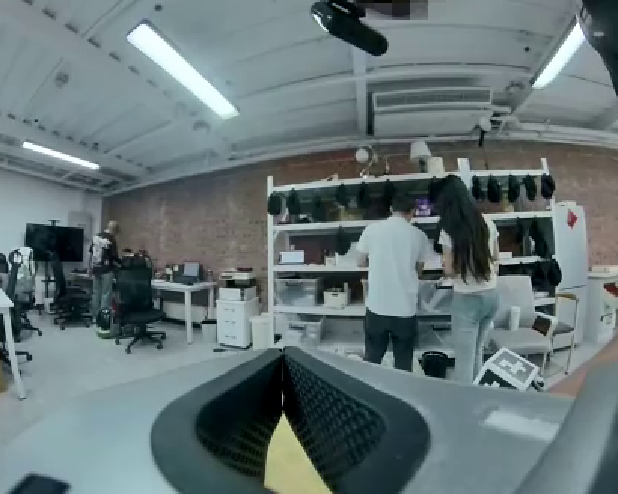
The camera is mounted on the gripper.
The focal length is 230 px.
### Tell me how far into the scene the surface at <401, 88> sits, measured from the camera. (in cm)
199.0 centimetres

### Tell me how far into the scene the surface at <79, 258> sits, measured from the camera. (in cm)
352.7 centimetres

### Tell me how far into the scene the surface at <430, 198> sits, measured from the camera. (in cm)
204.8 centimetres

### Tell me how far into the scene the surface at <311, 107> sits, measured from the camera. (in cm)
251.8 centimetres

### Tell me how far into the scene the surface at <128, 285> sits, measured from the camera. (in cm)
243.2 centimetres

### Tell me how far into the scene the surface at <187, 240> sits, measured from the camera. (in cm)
349.0 centimetres

